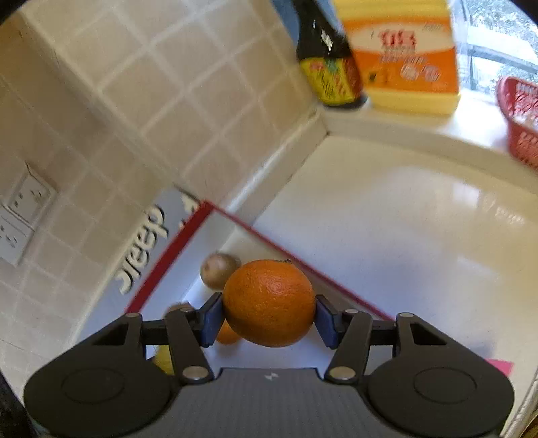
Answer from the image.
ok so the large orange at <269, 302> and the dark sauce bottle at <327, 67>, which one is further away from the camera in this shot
Farther: the dark sauce bottle
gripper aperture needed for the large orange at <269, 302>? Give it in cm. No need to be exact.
5cm or so.
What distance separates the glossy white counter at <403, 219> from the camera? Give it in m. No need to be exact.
It's roughly 0.26m from the lens.
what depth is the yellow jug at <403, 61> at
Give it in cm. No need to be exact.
21cm.
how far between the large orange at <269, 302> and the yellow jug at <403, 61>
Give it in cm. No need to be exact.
roughly 30cm
